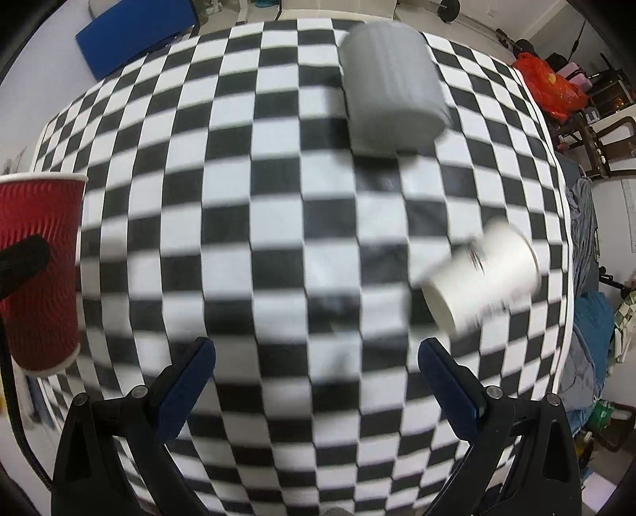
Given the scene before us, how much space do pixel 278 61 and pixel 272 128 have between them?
106 millimetres

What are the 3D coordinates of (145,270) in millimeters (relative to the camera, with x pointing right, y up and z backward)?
(-173, -1, -205)

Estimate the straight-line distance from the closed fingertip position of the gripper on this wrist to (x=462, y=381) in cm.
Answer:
7.8

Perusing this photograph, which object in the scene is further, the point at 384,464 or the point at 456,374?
the point at 384,464

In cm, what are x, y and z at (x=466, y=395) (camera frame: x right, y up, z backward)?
(5.3, -4.4, -6.6)

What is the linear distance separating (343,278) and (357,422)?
0.153 m

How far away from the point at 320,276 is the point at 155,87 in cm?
32.6

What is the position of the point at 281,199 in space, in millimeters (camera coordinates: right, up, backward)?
(-31, 63, -213)

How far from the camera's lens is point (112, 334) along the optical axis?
19.9 cm

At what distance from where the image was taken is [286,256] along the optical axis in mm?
213

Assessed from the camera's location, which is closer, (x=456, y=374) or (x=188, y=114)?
(x=456, y=374)

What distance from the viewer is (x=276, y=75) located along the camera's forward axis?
209 millimetres

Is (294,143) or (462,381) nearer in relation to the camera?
(462,381)

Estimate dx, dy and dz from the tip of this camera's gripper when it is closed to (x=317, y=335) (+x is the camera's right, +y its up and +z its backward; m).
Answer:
(0.000, -0.024, -0.087)

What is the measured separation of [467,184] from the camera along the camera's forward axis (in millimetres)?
221

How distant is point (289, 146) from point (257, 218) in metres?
0.076

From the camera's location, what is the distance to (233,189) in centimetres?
21.0

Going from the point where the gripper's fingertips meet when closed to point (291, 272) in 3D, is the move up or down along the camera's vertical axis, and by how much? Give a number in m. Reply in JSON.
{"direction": "up", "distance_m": 0.033}

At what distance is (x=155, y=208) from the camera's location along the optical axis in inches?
8.05

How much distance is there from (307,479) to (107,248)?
356 millimetres

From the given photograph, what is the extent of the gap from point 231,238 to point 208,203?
41 mm

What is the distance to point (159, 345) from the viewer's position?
0.672 ft

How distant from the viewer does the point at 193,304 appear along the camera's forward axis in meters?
0.208

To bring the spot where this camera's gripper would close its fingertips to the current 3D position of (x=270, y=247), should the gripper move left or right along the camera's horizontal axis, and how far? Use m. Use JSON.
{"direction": "left", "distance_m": 0.041}

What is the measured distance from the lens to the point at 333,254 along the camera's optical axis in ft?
0.709
